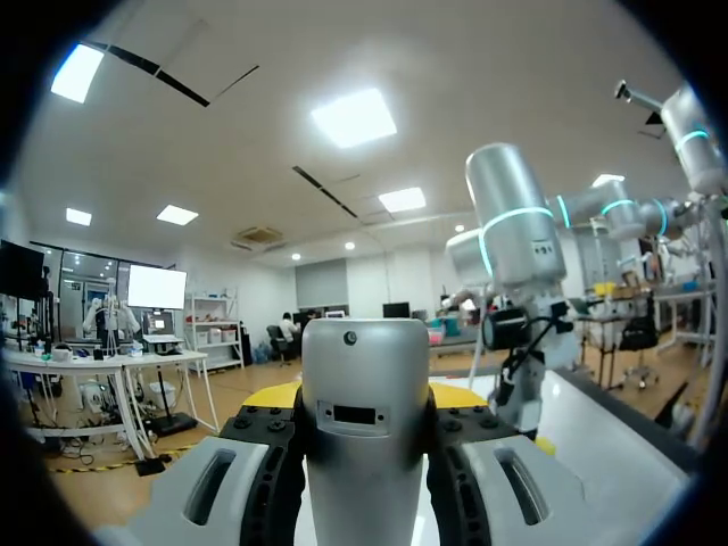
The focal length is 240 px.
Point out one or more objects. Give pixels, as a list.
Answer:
- probe (364, 427)

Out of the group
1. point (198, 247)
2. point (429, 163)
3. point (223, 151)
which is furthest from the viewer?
point (198, 247)

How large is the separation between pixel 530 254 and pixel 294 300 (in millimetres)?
6186

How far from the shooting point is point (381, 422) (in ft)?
0.232

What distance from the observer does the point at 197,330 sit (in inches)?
143.50

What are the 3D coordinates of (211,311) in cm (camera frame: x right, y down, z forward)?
(-326.4, 61.0, 416.3)

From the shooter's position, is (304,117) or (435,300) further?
(435,300)

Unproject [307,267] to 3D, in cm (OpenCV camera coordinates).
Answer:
(-154.2, -33.7, 585.9)

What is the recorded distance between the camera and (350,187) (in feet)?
9.810

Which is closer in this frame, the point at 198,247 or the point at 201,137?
the point at 201,137

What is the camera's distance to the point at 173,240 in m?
3.590

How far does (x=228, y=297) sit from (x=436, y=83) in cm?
505.0

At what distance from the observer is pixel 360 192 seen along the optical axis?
10.408 feet

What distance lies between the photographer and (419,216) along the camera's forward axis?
4.070 m

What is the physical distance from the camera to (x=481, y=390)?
0.567m

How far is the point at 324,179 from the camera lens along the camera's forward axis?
273.8 cm

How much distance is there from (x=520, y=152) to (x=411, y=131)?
218.3cm

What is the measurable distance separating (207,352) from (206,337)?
1.113 feet
